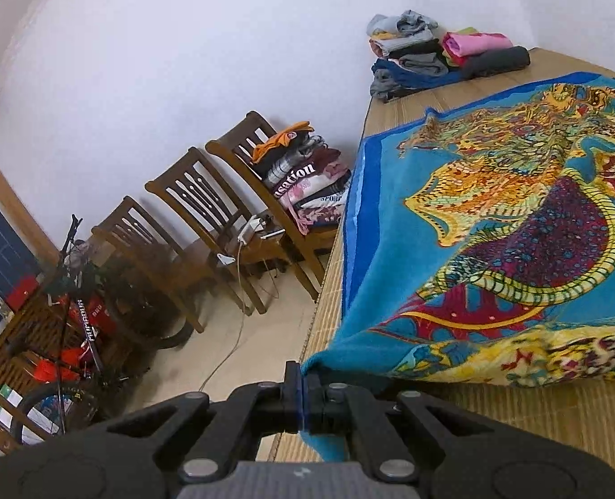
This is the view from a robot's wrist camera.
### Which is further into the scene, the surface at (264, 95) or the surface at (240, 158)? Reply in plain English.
Comparing how far the surface at (264, 95) and the surface at (240, 158) are from the camera, the farther is the surface at (264, 95).

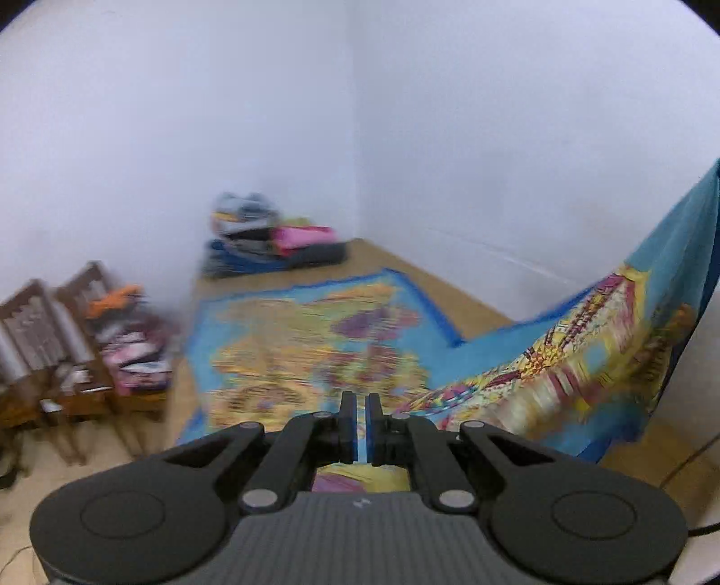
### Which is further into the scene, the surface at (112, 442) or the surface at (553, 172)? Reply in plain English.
Comparing how far the surface at (112, 442) and the surface at (553, 172) are from the camera, the farther is the surface at (112, 442).

